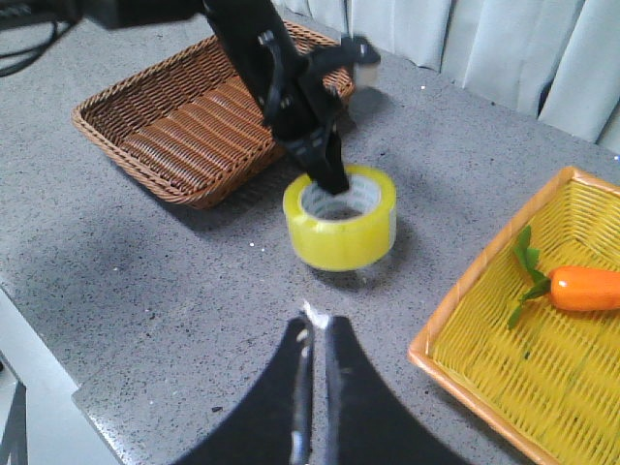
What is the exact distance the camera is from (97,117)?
1.976ft

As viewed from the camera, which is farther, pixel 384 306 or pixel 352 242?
pixel 384 306

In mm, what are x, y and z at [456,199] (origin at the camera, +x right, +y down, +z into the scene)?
(169, -28, 563)

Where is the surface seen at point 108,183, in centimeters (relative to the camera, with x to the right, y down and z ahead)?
(-25.7, -4.9, 59.9)

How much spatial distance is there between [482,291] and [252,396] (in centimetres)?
37.9

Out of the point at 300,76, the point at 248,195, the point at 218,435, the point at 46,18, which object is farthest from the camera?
the point at 248,195

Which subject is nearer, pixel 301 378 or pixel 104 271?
pixel 301 378

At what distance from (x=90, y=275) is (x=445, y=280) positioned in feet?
1.231

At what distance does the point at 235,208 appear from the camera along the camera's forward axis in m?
0.564

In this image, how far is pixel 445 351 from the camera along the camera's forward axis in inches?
15.47

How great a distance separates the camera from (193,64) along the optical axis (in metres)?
0.671

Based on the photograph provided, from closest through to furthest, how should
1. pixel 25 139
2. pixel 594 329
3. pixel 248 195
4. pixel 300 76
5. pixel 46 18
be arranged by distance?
pixel 46 18 < pixel 300 76 < pixel 594 329 < pixel 248 195 < pixel 25 139

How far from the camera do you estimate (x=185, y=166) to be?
1.960 ft

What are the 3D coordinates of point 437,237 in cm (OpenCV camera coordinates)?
(13.7, 1.7, 52.6)

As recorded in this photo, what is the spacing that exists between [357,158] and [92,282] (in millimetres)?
343

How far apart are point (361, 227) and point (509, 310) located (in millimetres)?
160

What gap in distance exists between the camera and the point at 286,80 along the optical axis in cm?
38.8

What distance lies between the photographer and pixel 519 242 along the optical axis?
17.62 inches

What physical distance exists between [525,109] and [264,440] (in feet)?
2.217

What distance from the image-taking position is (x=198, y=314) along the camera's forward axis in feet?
1.565

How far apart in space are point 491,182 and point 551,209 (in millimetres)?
107

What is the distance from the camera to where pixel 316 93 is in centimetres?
40.5

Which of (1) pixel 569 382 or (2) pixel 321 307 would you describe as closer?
(1) pixel 569 382
